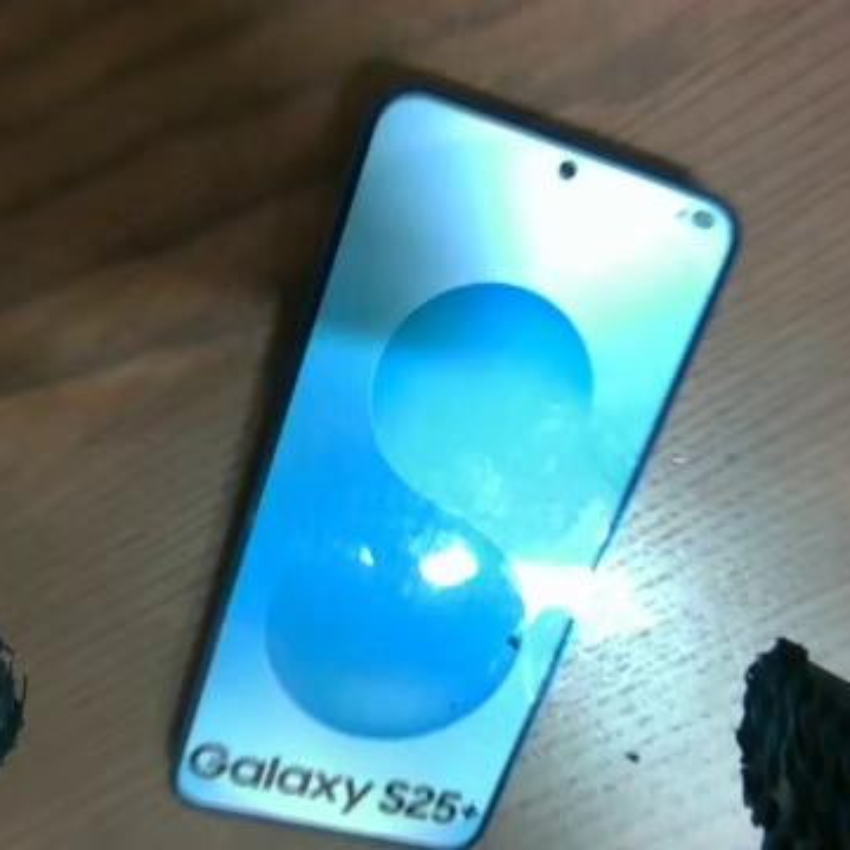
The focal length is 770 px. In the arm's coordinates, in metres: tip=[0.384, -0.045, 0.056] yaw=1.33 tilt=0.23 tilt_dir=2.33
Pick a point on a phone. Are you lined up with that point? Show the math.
Phone: pixel (530, 258)
Spot straight below the gripper: (334, 511)
Offset right in the image ≈ 0.037 m
Offset up in the image ≈ 0.050 m
Image right, in the arm's axes = (cos(yaw), sin(yaw)) = (cos(1.33), sin(1.33)) = (0.238, 0.971)
Image up, in the arm's axes = (-sin(yaw), cos(yaw)) = (-0.971, 0.238)
Move = offset right · image right + offset up · image up = 0.037 · (0.238, 0.971) + 0.050 · (-0.971, 0.238) = (-0.040, 0.048) m
Goal = tip + move = (0.384, -0.045) + (-0.040, 0.048) = (0.344, 0.003) m
Length of the move = √((-0.040)² + 0.048²) = 0.062 m
Lined up (within 0.02 m)? 0.062 ≥ 0.02, so no
